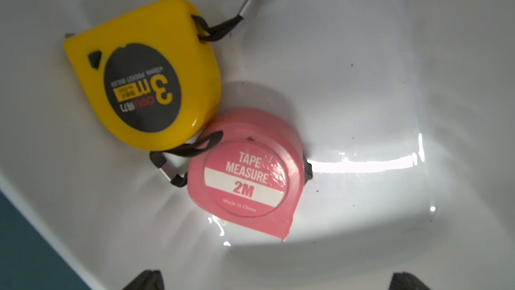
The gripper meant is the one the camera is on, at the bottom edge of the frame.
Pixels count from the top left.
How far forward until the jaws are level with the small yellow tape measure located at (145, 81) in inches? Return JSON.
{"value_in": 1.7}
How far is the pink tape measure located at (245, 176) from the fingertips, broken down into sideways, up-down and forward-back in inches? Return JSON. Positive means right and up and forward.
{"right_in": -0.6, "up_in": 0.7, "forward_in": 1.7}
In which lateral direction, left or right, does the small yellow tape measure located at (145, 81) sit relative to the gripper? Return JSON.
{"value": "left"}
